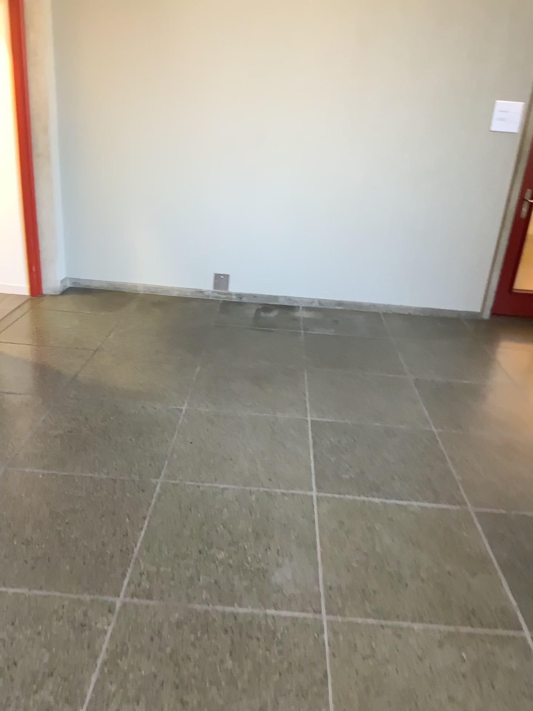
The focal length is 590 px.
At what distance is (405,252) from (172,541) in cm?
339

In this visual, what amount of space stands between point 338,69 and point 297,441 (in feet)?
9.64

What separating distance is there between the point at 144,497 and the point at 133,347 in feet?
5.37

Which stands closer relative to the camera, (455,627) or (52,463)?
(455,627)

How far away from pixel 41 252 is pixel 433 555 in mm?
3771

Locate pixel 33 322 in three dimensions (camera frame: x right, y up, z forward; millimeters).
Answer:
(-1676, 184, 4246)

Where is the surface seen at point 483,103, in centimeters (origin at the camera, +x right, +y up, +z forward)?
(164, 185, 445)

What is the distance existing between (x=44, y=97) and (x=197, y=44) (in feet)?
3.93

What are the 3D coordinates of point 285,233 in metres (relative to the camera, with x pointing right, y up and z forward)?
(0.17, 0.94, 4.86)

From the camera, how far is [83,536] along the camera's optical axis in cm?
223

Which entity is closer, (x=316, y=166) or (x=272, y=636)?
(x=272, y=636)

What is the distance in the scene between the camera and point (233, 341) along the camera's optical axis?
4.17 metres

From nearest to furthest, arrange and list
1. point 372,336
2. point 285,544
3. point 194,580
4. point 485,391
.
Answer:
point 194,580, point 285,544, point 485,391, point 372,336

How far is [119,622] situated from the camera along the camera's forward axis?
1.88 metres

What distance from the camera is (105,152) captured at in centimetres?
466

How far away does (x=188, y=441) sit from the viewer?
291 centimetres

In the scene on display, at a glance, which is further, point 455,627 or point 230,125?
point 230,125

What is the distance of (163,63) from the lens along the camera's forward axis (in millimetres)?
4414

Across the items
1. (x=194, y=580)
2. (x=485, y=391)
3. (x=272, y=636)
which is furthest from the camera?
(x=485, y=391)

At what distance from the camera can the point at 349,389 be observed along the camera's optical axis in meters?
3.62

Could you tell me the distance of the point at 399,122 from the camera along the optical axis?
4.51 metres

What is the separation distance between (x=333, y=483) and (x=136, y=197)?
3.10 meters

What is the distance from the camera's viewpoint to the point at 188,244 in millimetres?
4914
